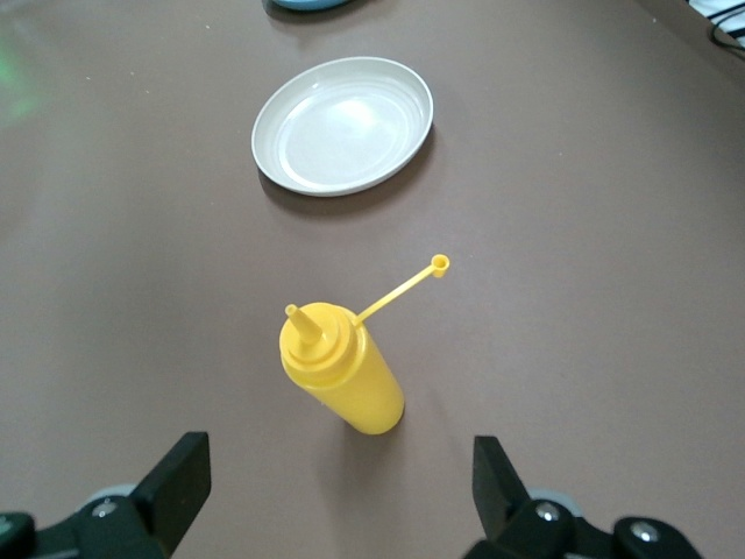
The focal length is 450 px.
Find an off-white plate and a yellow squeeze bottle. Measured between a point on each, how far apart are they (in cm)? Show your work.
Off-white plate: at (340, 128), depth: about 49.8 cm
Yellow squeeze bottle: at (332, 358), depth: about 22.0 cm
Gap across the image: about 20.8 cm
Depth gap = 49.8 - 22.0 = 27.8 cm
Straight-line distance = sqrt(gap across the image^2 + depth gap^2) = sqrt(20.8^2 + 27.8^2) = 34.7 cm
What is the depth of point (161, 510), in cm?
11.6
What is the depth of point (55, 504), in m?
0.366
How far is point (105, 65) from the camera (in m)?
0.671
